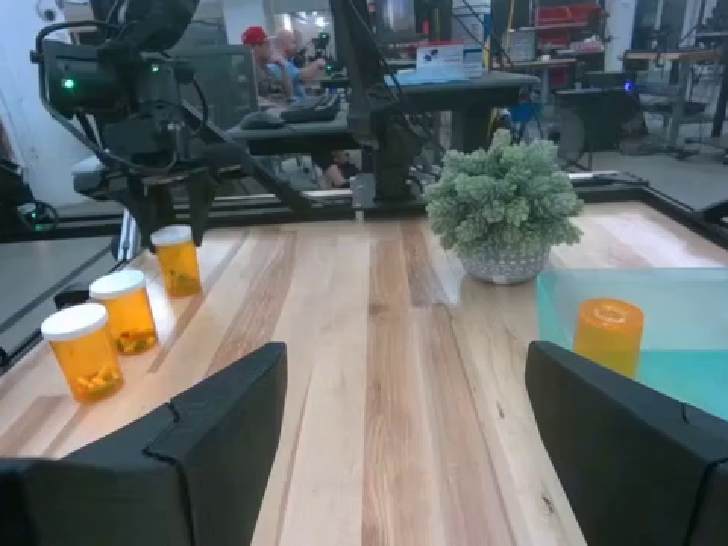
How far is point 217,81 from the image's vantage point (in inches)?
75.30

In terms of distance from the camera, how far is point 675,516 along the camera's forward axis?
6.3cm

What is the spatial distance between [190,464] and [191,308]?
1.595ft

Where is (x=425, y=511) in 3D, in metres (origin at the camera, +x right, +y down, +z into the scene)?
(0.034, 0.132, 0.272)

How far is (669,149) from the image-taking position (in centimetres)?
375.3

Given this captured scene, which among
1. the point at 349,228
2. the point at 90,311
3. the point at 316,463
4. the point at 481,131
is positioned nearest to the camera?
the point at 316,463

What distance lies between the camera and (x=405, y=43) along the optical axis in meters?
1.25

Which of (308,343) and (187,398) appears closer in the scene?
(187,398)

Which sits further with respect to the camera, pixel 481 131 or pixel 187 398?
pixel 481 131

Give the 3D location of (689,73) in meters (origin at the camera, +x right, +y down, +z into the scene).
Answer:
(2.315, -1.420, 3.514)

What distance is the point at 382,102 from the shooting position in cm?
68.1

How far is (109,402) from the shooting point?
1.243ft

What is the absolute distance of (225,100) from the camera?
6.343ft

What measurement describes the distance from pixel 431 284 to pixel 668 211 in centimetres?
39.5

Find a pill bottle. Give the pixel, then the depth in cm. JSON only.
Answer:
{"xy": [178, 261], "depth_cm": 54.1}

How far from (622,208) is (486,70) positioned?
0.78 meters

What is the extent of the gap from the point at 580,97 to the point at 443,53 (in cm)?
273.9

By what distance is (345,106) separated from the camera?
4.307 feet
